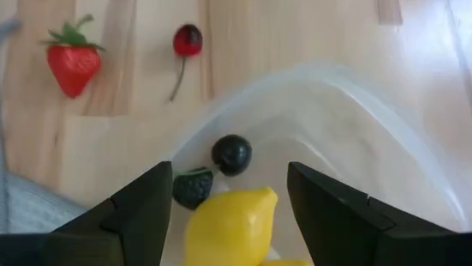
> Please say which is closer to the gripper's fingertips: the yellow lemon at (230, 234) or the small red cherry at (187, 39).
yellow lemon
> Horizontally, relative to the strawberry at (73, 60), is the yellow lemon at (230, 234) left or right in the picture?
right
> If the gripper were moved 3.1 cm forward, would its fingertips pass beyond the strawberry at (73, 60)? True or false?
False
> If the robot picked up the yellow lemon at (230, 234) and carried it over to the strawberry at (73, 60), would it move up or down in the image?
up
